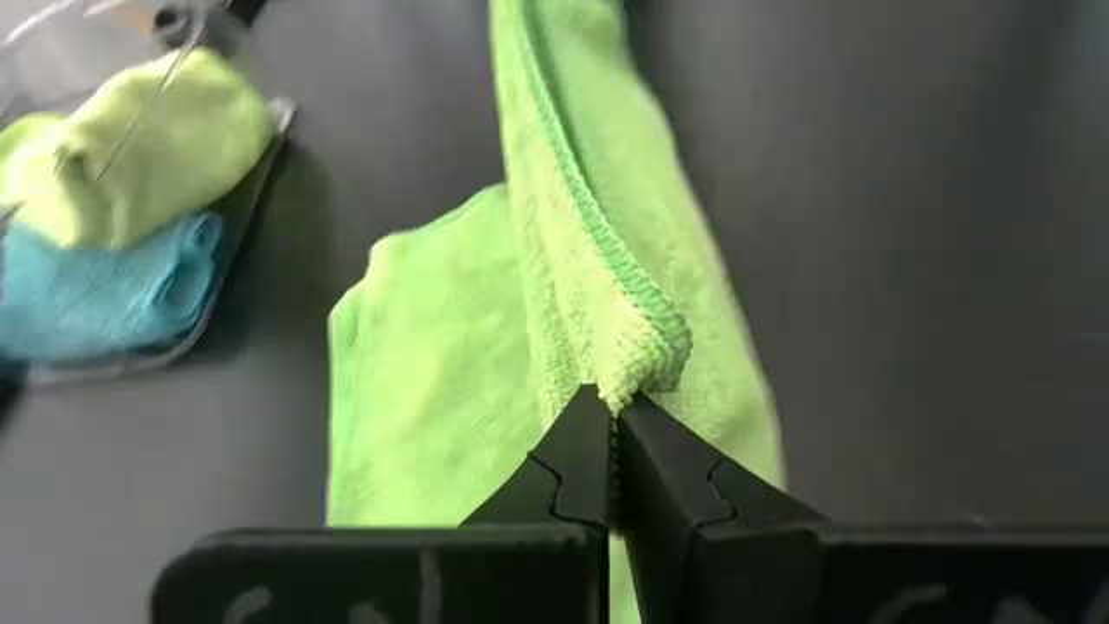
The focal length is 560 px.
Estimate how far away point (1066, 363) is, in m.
0.19
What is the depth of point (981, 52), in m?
0.26
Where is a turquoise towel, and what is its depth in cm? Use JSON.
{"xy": [94, 302], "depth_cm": 31.7}
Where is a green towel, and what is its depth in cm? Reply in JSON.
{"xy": [97, 191], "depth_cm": 28.8}
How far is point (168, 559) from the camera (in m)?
0.26
